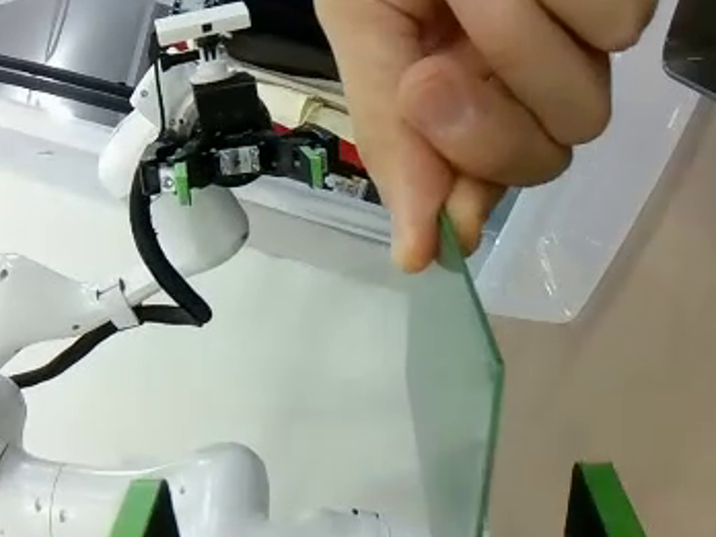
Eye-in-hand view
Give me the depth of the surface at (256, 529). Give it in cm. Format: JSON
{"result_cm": 80.1}
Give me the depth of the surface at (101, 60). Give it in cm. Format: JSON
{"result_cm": 511.9}
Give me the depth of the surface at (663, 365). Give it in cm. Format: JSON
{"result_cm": 45.0}
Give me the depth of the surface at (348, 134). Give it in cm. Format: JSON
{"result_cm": 186.7}
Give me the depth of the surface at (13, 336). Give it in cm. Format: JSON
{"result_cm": 74.0}
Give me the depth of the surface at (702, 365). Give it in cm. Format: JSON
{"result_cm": 40.9}
